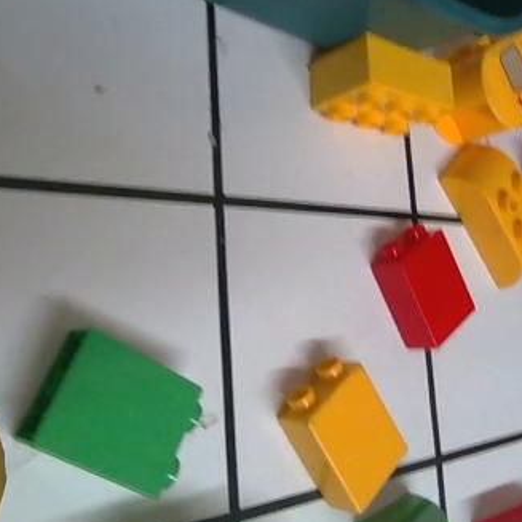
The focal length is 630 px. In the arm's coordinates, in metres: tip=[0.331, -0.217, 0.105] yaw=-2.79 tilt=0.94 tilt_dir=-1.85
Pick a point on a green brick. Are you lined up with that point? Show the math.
Green brick: pixel (110, 409)
Going straight down, the gripper lands at: (69, 419)
Gap right in the image: about 0.011 m
Gap up in the image: about 0.002 m
Image right, in the arm's axes = (cos(yaw), sin(yaw)) = (cos(-2.79), sin(-2.79)) = (-0.939, -0.344)
Image up, in the arm's axes = (-sin(yaw), cos(yaw)) = (0.344, -0.939)
Move = gap right * image right + gap up * image up = 0.011 * (-0.939, -0.344) + 0.002 * (0.344, -0.939) = (-0.010, -0.006) m
Target = tip + move = (0.331, -0.217) + (-0.010, -0.006) = (0.321, -0.223) m
Distance to move = sqrt((-0.010)^2 + (-0.006)^2) = 0.012 m
Lined up (within 0.02 m)? 0.012 < 0.02, so yes
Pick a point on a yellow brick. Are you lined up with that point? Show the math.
Yellow brick: pixel (382, 82)
Going straight down, the gripper lands at: (69, 419)
Gap right in the image: about 0.098 m
Gap up in the image: about 0.112 m
Image right, in the arm's axes = (cos(yaw), sin(yaw)) = (cos(-2.79), sin(-2.79)) = (-0.939, -0.344)
Image up, in the arm's axes = (-sin(yaw), cos(yaw)) = (0.344, -0.939)
Move = gap right * image right + gap up * image up = 0.098 * (-0.939, -0.344) + 0.112 * (0.344, -0.939) = (-0.053, -0.139) m
Target = tip + move = (0.331, -0.217) + (-0.053, -0.139) = (0.278, -0.356) m
Distance to move = sqrt((-0.053)^2 + (-0.139)^2) = 0.149 m
Lined up (within 0.02 m)? 0.149 >= 0.02, so no
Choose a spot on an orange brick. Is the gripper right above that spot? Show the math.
Orange brick: pixel (342, 433)
Going straight down, the gripper lands at: (69, 419)
Gap right in the image: about 0.092 m
Gap up in the image: about -0.007 m
Image right, in the arm's axes = (cos(yaw), sin(yaw)) = (cos(-2.79), sin(-2.79)) = (-0.939, -0.344)
Image up, in the arm's axes = (-sin(yaw), cos(yaw)) = (0.344, -0.939)
Move = gap right * image right + gap up * image up = 0.092 * (-0.939, -0.344) + (-0.007) * (0.344, -0.939) = (-0.089, -0.025) m
Target = tip + move = (0.331, -0.217) + (-0.089, -0.025) = (0.242, -0.242) m
Distance to move = sqrt((-0.089)^2 + (-0.025)^2) = 0.092 m
Lined up (within 0.02 m)? 0.092 >= 0.02, so no
